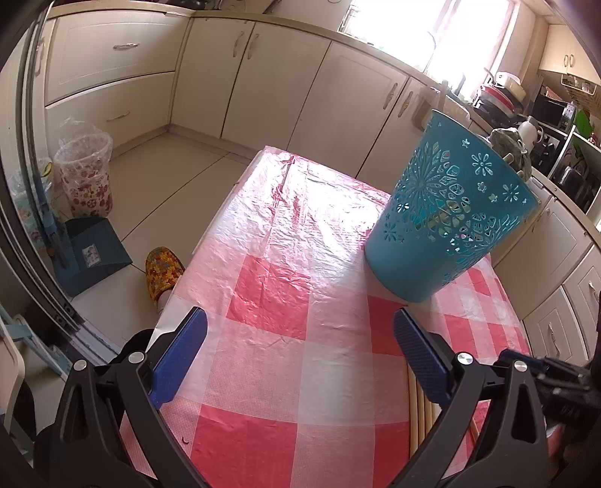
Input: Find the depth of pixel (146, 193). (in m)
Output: 0.767
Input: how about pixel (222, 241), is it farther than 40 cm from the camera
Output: nope
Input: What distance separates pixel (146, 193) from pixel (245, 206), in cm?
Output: 80.8
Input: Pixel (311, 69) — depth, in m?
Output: 0.807
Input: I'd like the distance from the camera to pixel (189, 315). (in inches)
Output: 3.9
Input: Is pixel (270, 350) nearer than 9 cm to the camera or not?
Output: nope
